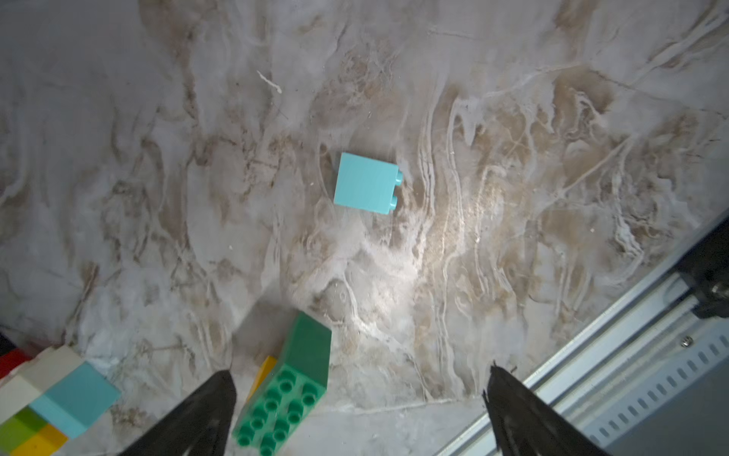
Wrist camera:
I'm about to grab the light blue brick located at <368, 178>. How wide is it? No need to be exact. -> I'd put it at 4 cm.
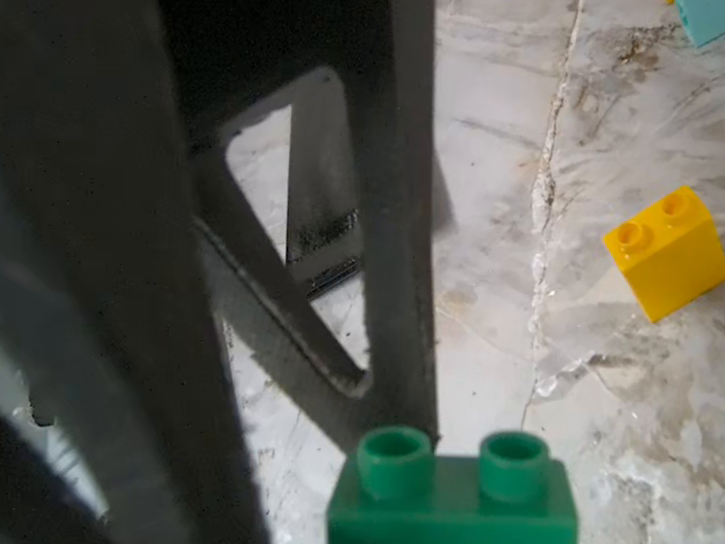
I'm about to grab the yellow brick located at <666, 247>. How wide is it? No need to be exact. -> I'd put it at 3 cm.
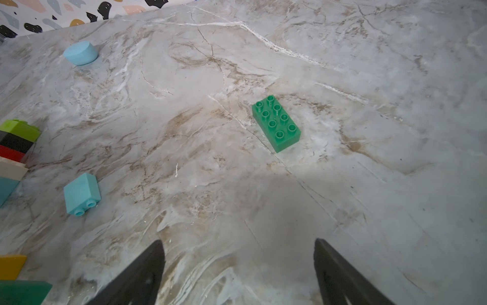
I'm about to grab the green eight-stud brick located at <281, 130>. How wide is it? No need to be exact. -> I'd put it at 3 cm.
